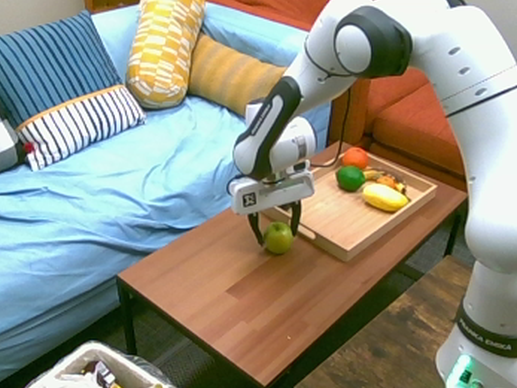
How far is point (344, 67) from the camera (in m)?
0.980
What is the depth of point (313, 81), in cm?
101.5
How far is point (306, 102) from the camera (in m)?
1.035
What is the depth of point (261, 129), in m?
1.110
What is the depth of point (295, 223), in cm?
140.6
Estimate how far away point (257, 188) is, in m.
1.329
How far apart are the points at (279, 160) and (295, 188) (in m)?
0.208
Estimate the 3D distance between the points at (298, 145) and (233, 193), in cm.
21.4
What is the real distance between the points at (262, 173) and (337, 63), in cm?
27.6
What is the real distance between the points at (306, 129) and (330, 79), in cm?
20.4
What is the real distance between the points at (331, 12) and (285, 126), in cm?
21.6
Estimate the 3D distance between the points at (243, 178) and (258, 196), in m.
0.054
